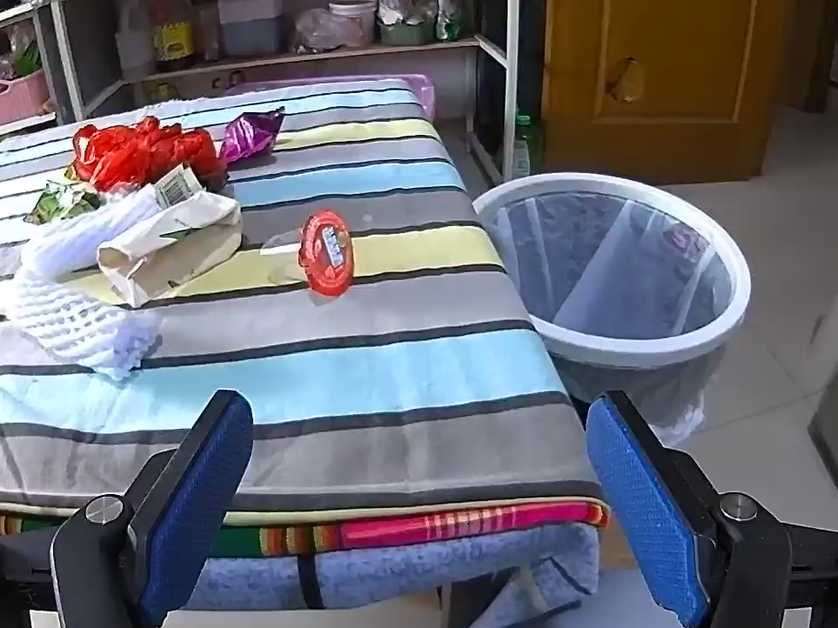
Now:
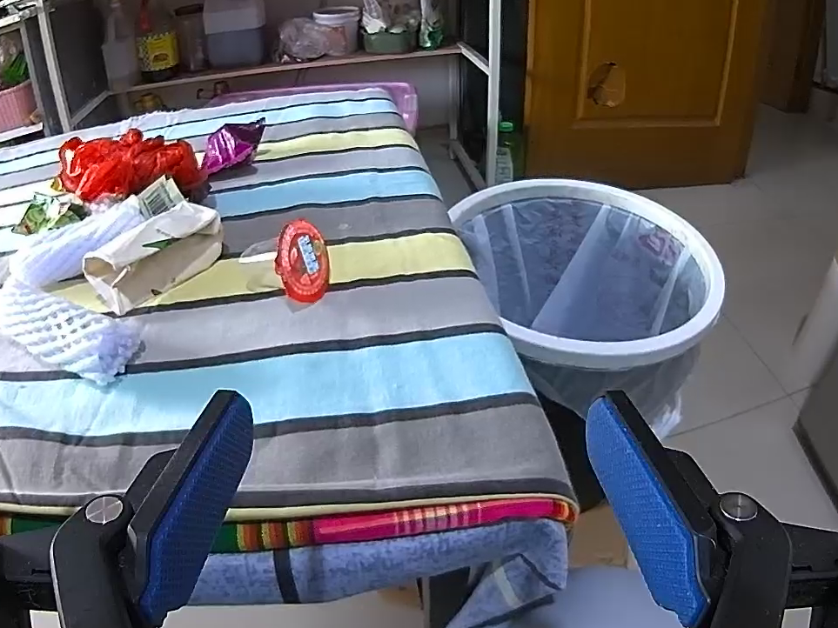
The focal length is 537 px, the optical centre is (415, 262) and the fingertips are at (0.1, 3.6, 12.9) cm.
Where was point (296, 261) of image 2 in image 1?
[321, 253]
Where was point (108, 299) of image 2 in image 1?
[123, 291]
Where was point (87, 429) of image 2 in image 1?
[102, 426]
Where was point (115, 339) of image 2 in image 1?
[131, 332]
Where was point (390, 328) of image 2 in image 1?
[418, 323]
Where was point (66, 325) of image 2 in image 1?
[80, 318]
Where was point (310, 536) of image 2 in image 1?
[337, 541]
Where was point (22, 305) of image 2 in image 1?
[34, 296]
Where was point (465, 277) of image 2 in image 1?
[494, 271]
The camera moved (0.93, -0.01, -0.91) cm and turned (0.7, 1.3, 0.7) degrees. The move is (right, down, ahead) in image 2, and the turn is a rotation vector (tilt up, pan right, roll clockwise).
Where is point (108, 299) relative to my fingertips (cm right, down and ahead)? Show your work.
In image 1: (123, 291)
Lens distortion: too large to triangulate
Depth ≈ 29.1 cm
Right of the camera ≈ -18.9 cm
Down from the camera ≈ 2.3 cm
From the fingertips = (right, down, depth) − fingertips = (-18.9, 2.3, 29.1) − (0.1, 3.6, 12.9) = (-19.0, -1.3, 16.2) cm
Between the fingers? no
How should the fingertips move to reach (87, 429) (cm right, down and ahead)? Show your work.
In image 1: (102, 426)
Lens distortion: too large to triangulate
Depth ≈ 21.9 cm
Right of the camera ≈ -16.2 cm
Down from the camera ≈ 8.2 cm
From the fingertips = (right, down, depth) − fingertips = (-16.2, 8.2, 21.9) − (0.1, 3.6, 12.9) = (-16.3, 4.6, 9.0) cm
Between the fingers? no
